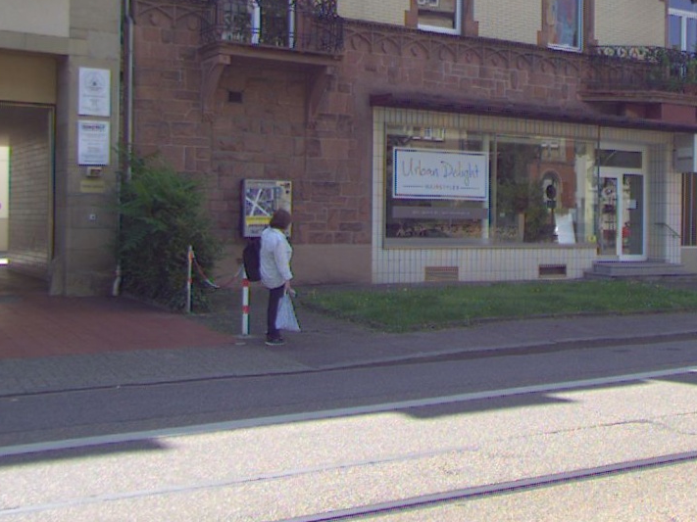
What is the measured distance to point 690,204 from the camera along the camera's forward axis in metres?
24.0

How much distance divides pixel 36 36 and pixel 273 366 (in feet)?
27.9

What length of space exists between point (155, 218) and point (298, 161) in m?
4.70

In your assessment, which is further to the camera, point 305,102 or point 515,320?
point 305,102

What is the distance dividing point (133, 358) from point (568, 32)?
15.5 m

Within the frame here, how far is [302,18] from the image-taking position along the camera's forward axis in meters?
18.4

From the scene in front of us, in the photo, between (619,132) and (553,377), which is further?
(619,132)

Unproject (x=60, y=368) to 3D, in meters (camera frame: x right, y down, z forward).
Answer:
(-2.71, 0.98, 9.56)

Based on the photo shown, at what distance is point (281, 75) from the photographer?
1832 cm

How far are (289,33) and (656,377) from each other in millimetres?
11467

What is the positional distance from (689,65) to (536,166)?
20.2 ft

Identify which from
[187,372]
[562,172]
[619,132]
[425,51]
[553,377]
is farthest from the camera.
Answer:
[562,172]

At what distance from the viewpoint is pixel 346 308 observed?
45.0 ft

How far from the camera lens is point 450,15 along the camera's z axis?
20.3 metres

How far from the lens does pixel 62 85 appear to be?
16.3 meters

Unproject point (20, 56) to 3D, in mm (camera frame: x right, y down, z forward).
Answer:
(-5517, -3352, 16831)

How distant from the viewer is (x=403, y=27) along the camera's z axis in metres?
19.5

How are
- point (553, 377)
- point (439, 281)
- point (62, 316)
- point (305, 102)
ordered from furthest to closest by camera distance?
point (305, 102) > point (439, 281) > point (62, 316) > point (553, 377)

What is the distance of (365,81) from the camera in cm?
1920

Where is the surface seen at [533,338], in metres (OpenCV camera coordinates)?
(2.36, 0.94, 12.14)

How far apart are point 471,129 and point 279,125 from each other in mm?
4927

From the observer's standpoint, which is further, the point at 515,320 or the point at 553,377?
the point at 515,320

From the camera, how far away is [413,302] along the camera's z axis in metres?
13.6
